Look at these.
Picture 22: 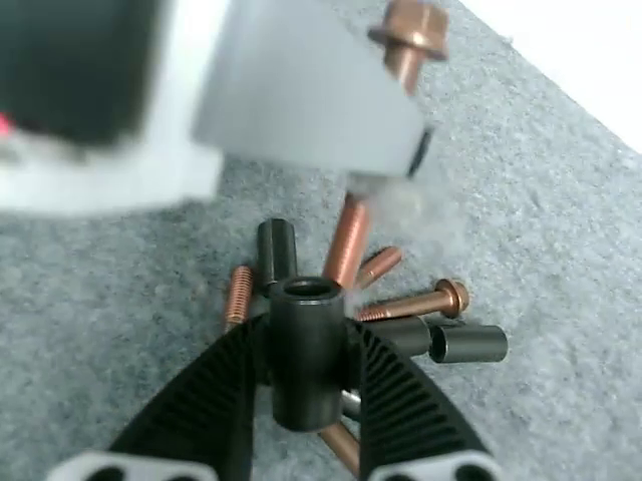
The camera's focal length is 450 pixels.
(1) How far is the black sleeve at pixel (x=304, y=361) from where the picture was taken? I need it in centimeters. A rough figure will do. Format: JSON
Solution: {"estimate_cm": 11}
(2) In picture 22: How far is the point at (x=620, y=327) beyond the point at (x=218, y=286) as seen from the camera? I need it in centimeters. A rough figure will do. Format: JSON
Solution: {"estimate_cm": 7}
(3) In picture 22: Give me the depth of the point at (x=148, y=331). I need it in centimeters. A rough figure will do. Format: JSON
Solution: {"estimate_cm": 18}
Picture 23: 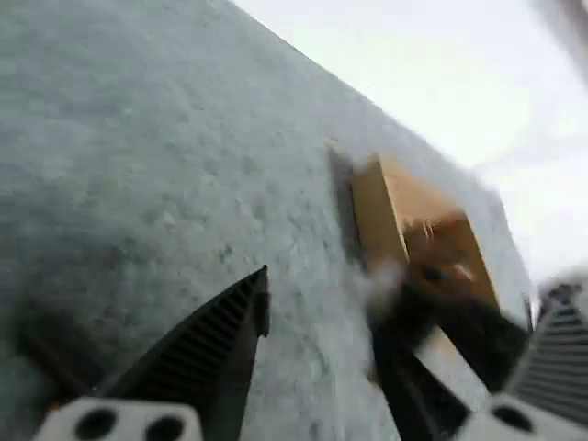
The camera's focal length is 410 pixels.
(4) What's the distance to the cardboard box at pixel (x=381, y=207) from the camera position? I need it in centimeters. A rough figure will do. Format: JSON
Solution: {"estimate_cm": 36}
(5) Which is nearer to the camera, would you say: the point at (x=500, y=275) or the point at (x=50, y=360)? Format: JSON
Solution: {"estimate": "point at (x=50, y=360)"}
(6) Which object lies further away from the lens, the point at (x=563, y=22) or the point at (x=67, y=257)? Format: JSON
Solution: {"estimate": "point at (x=563, y=22)"}
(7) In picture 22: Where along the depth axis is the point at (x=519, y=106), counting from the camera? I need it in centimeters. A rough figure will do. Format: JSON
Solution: {"estimate_cm": 39}
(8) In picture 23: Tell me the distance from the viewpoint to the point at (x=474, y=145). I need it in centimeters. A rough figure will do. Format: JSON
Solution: {"estimate_cm": 69}
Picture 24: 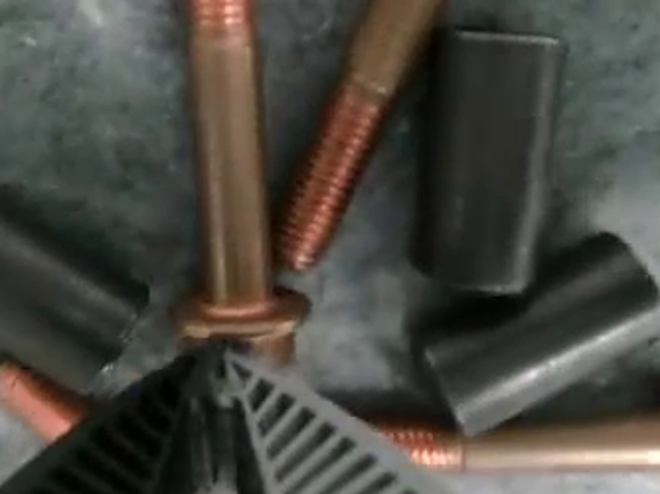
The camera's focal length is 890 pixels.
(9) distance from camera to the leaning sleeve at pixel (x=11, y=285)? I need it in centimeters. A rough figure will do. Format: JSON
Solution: {"estimate_cm": 12}
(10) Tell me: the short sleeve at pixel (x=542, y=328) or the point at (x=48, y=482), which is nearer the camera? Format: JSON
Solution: {"estimate": "point at (x=48, y=482)"}
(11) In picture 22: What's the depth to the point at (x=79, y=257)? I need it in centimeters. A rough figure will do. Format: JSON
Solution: {"estimate_cm": 18}
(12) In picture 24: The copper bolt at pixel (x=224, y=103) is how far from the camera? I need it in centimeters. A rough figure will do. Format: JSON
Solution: {"estimate_cm": 12}
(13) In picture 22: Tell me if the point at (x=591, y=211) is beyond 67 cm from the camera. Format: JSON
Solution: {"estimate": false}
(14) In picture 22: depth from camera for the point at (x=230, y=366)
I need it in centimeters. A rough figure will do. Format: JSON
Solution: {"estimate_cm": 10}
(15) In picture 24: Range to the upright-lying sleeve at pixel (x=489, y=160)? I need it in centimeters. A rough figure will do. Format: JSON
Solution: {"estimate_cm": 12}
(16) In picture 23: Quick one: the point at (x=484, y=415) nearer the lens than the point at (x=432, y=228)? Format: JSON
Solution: {"estimate": true}
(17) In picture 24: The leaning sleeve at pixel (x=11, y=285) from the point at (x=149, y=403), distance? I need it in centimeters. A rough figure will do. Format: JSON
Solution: {"estimate_cm": 3}
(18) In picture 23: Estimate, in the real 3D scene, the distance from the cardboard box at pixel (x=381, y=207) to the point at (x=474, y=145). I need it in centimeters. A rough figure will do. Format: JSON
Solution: {"estimate_cm": 42}
